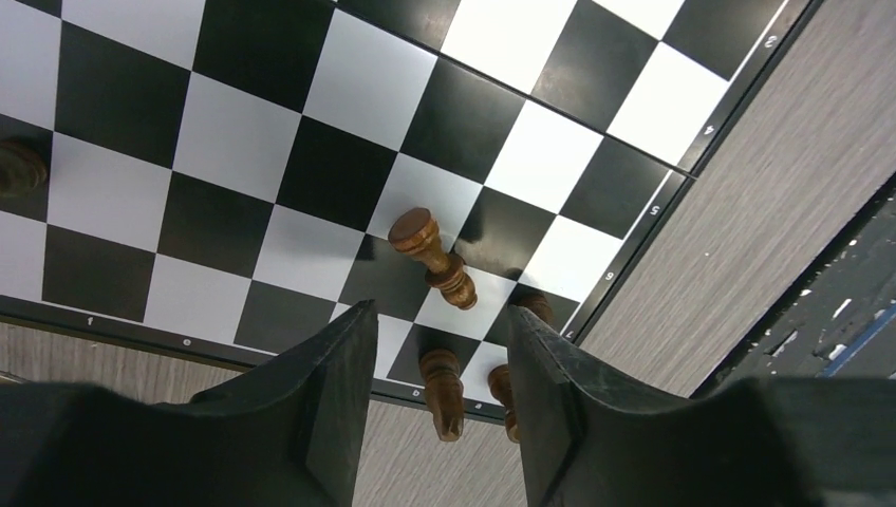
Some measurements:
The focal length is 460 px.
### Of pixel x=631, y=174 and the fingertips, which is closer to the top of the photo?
pixel x=631, y=174

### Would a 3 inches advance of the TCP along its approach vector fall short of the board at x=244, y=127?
nope

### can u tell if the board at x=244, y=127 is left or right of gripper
left

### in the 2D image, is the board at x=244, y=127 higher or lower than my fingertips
higher

